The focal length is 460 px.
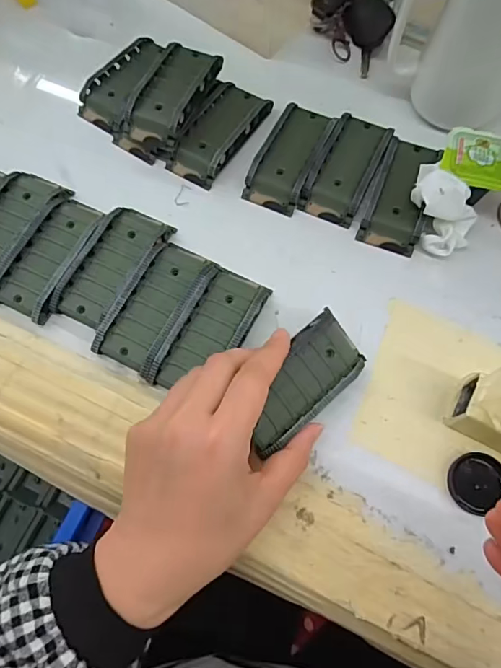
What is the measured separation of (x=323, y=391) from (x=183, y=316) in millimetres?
103

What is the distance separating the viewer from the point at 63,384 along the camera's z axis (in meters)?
0.299

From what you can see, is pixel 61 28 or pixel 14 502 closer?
pixel 61 28

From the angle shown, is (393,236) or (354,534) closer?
(354,534)

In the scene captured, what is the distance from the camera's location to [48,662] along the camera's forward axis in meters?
0.212

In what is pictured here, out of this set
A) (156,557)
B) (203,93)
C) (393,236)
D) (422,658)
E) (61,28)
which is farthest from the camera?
(61,28)

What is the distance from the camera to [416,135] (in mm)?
372

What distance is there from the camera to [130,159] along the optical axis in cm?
37.5

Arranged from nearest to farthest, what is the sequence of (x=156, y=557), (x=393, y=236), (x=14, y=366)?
1. (x=156, y=557)
2. (x=14, y=366)
3. (x=393, y=236)

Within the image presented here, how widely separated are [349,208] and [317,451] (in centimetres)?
18.0

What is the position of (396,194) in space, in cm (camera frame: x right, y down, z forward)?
(11.0, -10.5, 34.6)

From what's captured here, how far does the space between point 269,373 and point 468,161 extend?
220 millimetres

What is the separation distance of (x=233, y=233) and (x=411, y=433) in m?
0.191

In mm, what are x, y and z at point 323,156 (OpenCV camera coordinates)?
(57, -137, 357)

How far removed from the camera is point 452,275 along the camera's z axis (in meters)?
0.335

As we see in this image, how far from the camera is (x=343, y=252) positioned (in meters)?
0.344

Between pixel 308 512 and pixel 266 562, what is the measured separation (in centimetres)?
3.7

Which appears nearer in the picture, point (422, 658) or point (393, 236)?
point (422, 658)

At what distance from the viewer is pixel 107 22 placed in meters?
0.434

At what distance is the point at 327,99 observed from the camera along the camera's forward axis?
0.400 metres

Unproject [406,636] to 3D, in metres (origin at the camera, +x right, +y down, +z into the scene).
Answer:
(0.085, 0.166, 0.253)

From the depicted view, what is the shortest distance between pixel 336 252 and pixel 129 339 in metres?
0.163

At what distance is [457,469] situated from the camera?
0.285 metres
